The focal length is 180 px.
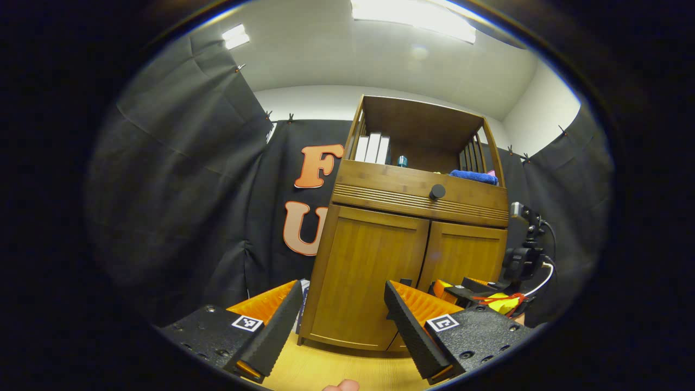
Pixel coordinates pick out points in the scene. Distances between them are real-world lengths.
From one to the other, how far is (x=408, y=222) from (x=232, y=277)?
3.340 feet

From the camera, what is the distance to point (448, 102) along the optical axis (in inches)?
71.74

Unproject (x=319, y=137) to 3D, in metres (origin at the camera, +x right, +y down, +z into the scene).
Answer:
(-0.176, -0.464, 1.081)

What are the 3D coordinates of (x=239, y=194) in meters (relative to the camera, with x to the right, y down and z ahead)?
(-0.644, -0.031, 0.915)

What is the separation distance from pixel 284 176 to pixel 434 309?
1081 mm

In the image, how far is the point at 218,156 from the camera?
0.729m

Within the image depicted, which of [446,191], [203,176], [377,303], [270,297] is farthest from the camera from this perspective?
[203,176]

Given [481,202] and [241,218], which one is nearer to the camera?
[481,202]

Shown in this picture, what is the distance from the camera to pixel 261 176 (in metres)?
1.036

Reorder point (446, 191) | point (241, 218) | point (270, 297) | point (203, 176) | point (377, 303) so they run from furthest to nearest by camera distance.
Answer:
point (241, 218), point (203, 176), point (446, 191), point (377, 303), point (270, 297)

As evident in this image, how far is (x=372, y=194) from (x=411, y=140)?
631 mm

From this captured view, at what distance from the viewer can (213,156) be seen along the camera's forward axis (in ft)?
2.265

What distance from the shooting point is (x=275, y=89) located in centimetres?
229.0

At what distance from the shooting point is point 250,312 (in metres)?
0.077

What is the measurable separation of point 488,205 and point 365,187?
0.393 meters

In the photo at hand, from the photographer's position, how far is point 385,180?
48.3 centimetres

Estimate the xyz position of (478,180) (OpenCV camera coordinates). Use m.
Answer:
(0.441, -0.068, 0.454)

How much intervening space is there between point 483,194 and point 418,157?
0.549m

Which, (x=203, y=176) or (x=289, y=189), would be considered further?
(x=289, y=189)

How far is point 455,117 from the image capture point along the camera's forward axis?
62.4 cm

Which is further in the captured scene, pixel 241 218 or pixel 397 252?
pixel 241 218

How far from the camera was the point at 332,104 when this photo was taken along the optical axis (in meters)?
1.993

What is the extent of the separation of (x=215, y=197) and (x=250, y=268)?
0.540 meters
